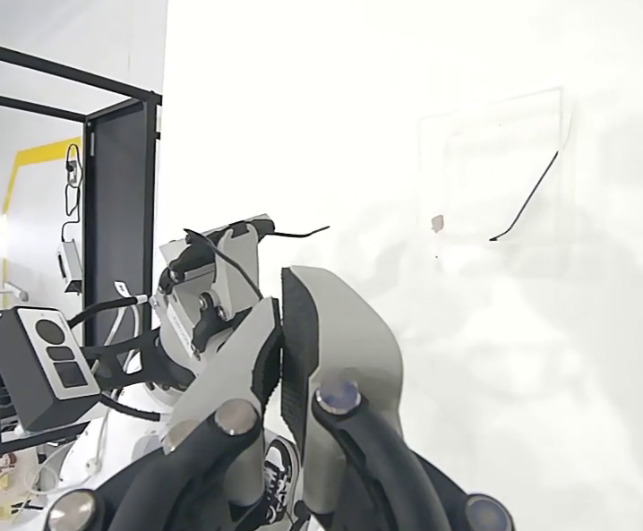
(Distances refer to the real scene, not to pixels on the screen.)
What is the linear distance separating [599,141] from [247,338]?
11.21 inches

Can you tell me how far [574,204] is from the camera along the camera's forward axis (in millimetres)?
293

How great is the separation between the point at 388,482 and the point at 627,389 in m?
0.277

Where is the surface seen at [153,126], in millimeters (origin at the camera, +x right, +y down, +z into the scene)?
(-446, -352, 1104)

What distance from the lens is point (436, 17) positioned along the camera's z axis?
14.06 inches

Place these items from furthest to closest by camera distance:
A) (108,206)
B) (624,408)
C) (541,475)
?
(108,206) > (541,475) > (624,408)

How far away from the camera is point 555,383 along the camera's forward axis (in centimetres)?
30.1

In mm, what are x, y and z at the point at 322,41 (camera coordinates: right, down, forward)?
(0, -223, 436)

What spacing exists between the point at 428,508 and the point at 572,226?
280 mm

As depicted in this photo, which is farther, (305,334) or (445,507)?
(305,334)

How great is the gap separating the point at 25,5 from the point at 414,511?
451.7 centimetres

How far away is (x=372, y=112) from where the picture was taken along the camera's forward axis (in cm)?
39.7

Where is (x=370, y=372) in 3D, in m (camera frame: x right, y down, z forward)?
(0.010, 0.023, 0.090)

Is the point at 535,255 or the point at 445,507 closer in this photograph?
the point at 445,507

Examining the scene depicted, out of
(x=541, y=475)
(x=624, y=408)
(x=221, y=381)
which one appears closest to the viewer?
(x=221, y=381)

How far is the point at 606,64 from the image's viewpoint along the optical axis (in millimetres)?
281

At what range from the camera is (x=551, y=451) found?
0.301 meters

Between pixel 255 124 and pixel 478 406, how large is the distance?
37.1 cm

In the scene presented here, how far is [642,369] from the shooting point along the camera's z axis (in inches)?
10.60

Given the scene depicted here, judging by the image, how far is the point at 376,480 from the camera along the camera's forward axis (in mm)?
72

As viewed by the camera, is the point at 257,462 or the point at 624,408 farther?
the point at 624,408

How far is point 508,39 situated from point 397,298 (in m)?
0.219

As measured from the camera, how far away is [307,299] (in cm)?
10.2
